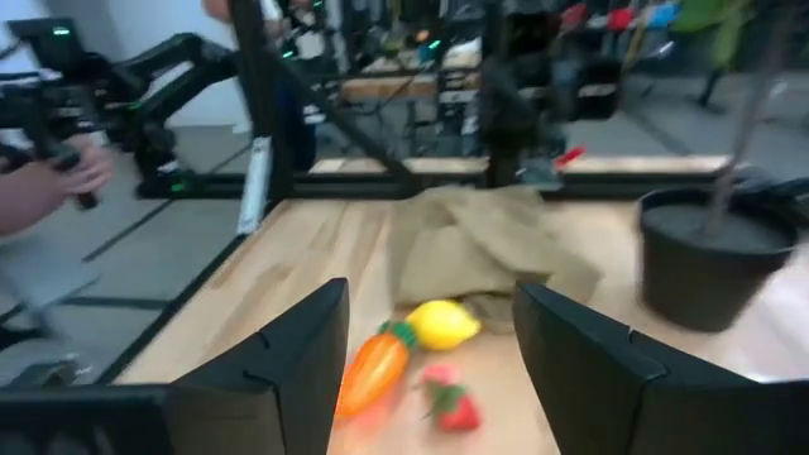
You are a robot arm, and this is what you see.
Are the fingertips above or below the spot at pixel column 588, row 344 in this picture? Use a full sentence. In the picture, the fingertips are above the spot at pixel column 588, row 344.
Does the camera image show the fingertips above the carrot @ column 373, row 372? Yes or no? Yes.
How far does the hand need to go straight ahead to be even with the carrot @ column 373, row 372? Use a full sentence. Along where the gripper points, the separation between its tips and the carrot @ column 373, row 372 is 6.2 in.
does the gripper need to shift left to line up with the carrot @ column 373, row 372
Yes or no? yes
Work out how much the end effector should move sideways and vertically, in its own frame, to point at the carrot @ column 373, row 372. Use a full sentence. To line the gripper up with the carrot @ column 373, row 372 in its own frame, it should move 1.3 in to the left and 6.2 in down.
